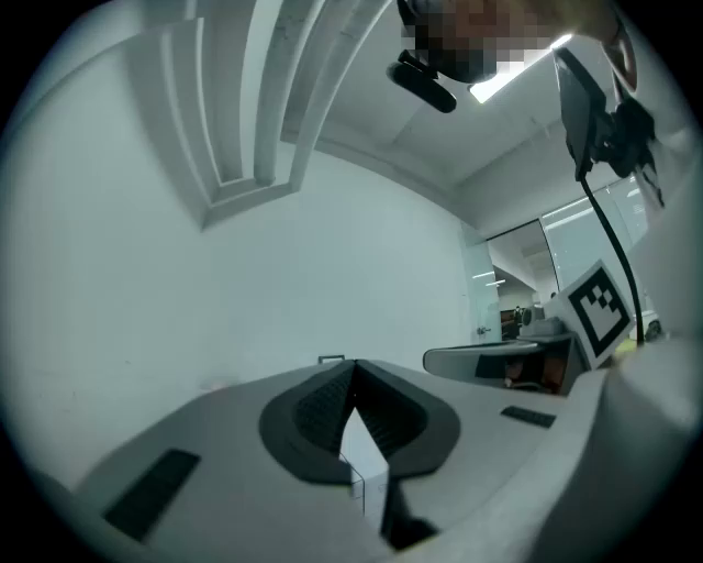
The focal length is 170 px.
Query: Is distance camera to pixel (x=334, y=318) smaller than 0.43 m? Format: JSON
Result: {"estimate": false}
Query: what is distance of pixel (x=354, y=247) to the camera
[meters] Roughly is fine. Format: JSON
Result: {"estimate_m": 1.11}
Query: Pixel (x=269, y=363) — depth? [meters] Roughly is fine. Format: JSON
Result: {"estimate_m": 0.71}
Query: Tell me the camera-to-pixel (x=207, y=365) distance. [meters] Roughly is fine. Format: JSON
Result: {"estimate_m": 0.57}
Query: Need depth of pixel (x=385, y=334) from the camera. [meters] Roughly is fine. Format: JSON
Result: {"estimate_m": 1.05}
